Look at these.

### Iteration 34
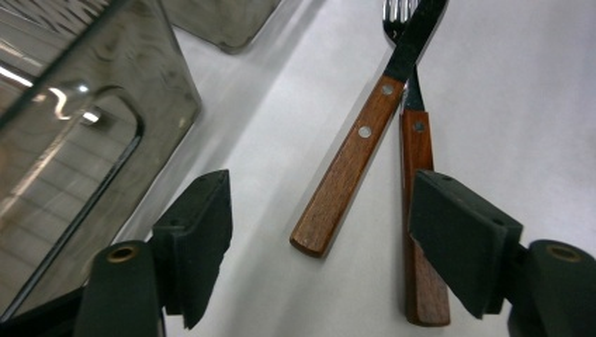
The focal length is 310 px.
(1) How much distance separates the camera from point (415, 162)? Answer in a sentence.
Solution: The camera is separated from point (415, 162) by 14.4 cm.
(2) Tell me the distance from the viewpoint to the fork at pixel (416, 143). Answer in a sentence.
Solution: The depth of the fork at pixel (416, 143) is 14.7 cm.

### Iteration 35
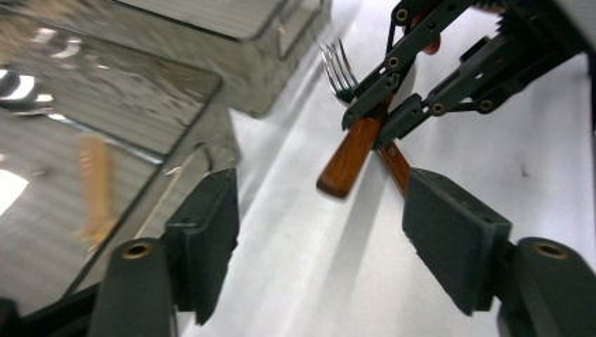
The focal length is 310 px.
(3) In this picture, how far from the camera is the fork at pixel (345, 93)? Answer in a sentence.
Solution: Measured from the camera, the fork at pixel (345, 93) is 26.1 cm away.
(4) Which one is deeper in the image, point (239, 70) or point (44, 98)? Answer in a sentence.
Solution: In this photo, of point (44, 98) and point (239, 70), the more distant one is point (44, 98).

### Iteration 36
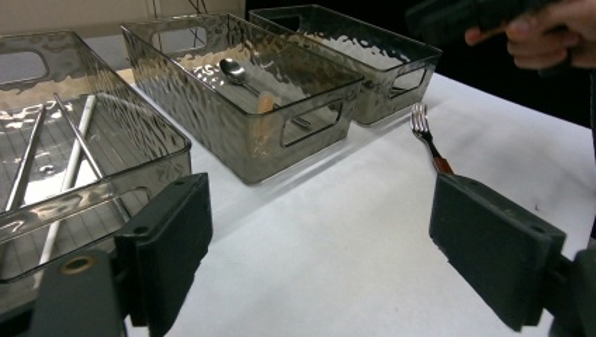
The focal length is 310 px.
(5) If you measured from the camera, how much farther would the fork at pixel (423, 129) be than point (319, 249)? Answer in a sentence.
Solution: The depth of the fork at pixel (423, 129) exceeds that of point (319, 249) by 15.9 cm.
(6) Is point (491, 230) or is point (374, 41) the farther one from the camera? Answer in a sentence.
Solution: When point (491, 230) and point (374, 41) are compared by camera distance, the farther is point (374, 41).
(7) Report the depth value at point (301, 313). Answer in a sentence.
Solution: The range from the camera to point (301, 313) is 20.0 cm.
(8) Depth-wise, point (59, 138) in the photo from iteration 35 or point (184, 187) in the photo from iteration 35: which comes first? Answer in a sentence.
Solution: In the depth comparison of point (59, 138) in the photo from iteration 35 and point (184, 187) in the photo from iteration 35, the closer one is point (184, 187) in the photo from iteration 35.
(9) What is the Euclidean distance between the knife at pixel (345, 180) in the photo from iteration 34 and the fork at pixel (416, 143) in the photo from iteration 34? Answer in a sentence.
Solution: A string stretched from the knife at pixel (345, 180) in the photo from iteration 34 to the fork at pixel (416, 143) in the photo from iteration 34 would measure 4.1 cm.

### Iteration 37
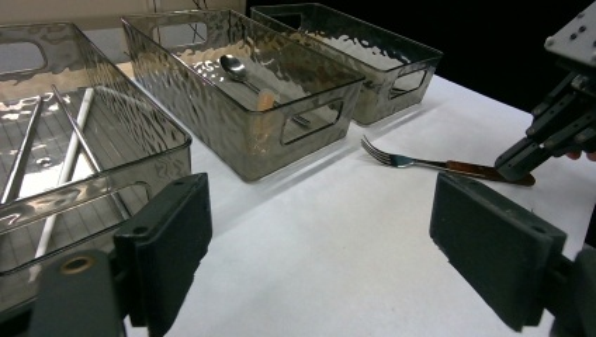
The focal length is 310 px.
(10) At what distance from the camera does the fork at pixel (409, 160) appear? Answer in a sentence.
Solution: Relative to the camera, the fork at pixel (409, 160) sits at a depth of 34.6 cm.
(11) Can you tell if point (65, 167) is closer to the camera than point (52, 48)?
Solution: Yes
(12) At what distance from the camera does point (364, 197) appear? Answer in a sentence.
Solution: The distance from the camera to point (364, 197) is 29.4 cm.
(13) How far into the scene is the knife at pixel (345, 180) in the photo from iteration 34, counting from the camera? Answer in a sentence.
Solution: The camera sees the knife at pixel (345, 180) in the photo from iteration 34 at a depth of 13.8 cm.
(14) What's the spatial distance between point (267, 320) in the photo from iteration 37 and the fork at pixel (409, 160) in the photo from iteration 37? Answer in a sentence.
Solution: The distance separating point (267, 320) in the photo from iteration 37 and the fork at pixel (409, 160) in the photo from iteration 37 is roughly 23.7 cm.

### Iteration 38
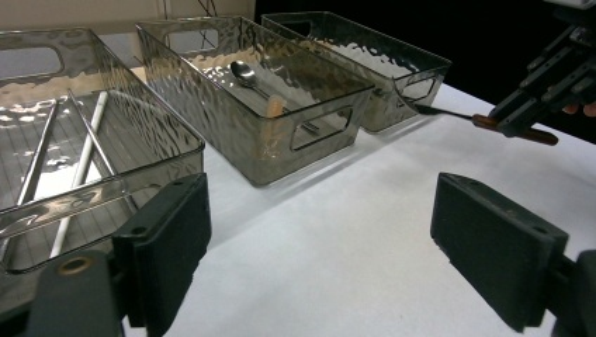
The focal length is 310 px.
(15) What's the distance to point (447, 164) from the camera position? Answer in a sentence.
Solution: From the lens, point (447, 164) is about 36.6 cm away.
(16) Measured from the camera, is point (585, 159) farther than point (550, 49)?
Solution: Yes
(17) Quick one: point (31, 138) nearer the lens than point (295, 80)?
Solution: Yes
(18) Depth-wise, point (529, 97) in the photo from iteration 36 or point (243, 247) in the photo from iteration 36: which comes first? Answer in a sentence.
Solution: Comparing point (529, 97) in the photo from iteration 36 and point (243, 247) in the photo from iteration 36, the smaller distance from the camera belongs to point (243, 247) in the photo from iteration 36.
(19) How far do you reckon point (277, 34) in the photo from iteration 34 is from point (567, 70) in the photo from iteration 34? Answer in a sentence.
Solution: Between point (277, 34) in the photo from iteration 34 and point (567, 70) in the photo from iteration 34, the distance is 17.2 cm.
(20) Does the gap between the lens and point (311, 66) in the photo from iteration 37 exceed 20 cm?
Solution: Yes
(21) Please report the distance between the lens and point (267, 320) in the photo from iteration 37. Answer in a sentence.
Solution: Point (267, 320) in the photo from iteration 37 lies at roughly 19.4 cm from the camera.
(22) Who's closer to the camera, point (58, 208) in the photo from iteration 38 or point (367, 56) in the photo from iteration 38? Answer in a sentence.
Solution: Measured from the camera, the closer of point (58, 208) in the photo from iteration 38 and point (367, 56) in the photo from iteration 38 is point (58, 208) in the photo from iteration 38.
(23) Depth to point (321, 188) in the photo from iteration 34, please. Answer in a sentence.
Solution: From where the picture was taken, point (321, 188) in the photo from iteration 34 is about 13.6 cm away.
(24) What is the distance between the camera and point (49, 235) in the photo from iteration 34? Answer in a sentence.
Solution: The depth of point (49, 235) in the photo from iteration 34 is 13.0 cm.
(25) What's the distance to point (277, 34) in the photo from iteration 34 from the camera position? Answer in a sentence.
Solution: Relative to the camera, point (277, 34) in the photo from iteration 34 sits at a depth of 17.7 cm.
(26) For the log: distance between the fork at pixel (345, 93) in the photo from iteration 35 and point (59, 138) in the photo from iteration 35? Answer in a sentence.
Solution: distance from the fork at pixel (345, 93) in the photo from iteration 35 to point (59, 138) in the photo from iteration 35 is roughly 23.6 cm
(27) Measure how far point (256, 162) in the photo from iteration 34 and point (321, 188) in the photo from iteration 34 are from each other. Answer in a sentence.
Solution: The distance separating point (256, 162) in the photo from iteration 34 and point (321, 188) in the photo from iteration 34 is roughly 3.6 cm.
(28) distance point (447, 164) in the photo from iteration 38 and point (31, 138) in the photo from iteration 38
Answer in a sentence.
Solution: Measured in 3D, the distance from point (447, 164) in the photo from iteration 38 to point (31, 138) in the photo from iteration 38 is 44.5 cm.
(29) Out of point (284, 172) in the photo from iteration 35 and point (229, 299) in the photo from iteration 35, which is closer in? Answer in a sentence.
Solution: Of point (284, 172) in the photo from iteration 35 and point (229, 299) in the photo from iteration 35, the one in front from the camera's view is point (229, 299) in the photo from iteration 35.
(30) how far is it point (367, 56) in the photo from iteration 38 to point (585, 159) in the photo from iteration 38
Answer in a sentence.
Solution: The straight-line distance between point (367, 56) in the photo from iteration 38 and point (585, 159) in the photo from iteration 38 is 35.7 cm.
